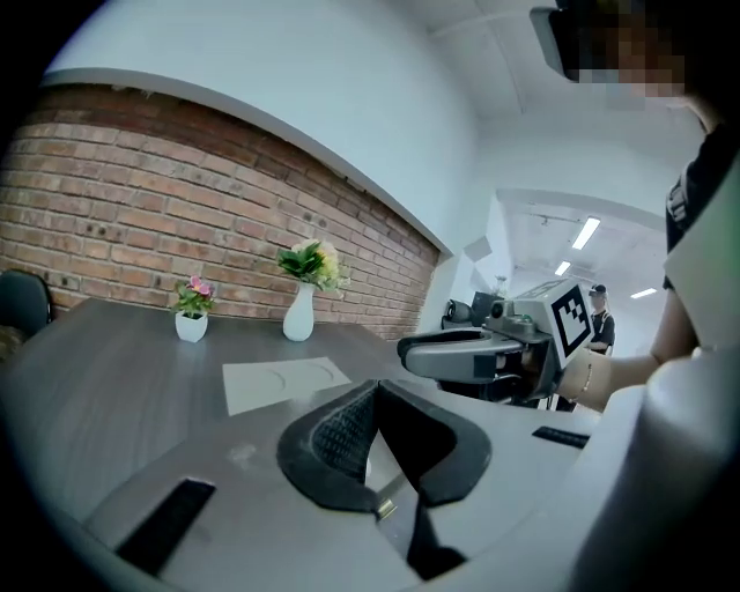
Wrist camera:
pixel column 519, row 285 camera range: 4580 mm
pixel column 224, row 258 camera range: 478 mm
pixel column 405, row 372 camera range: 566 mm
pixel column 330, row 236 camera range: 735 mm
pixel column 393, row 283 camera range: 1118 mm
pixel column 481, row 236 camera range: 1191 mm
